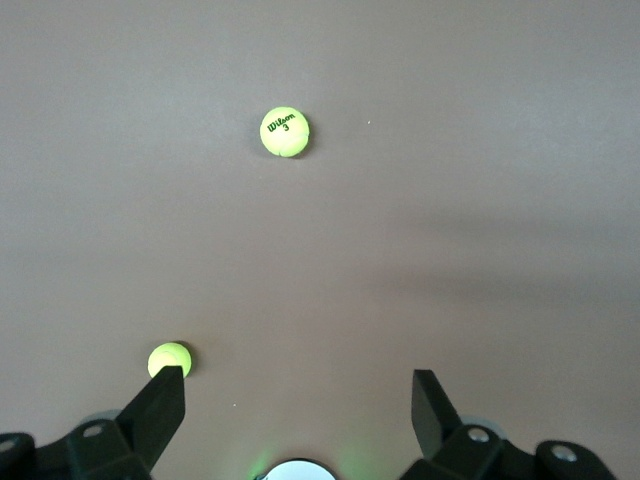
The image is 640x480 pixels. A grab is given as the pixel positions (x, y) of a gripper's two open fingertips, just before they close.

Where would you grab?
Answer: [[273, 161], [298, 103]]

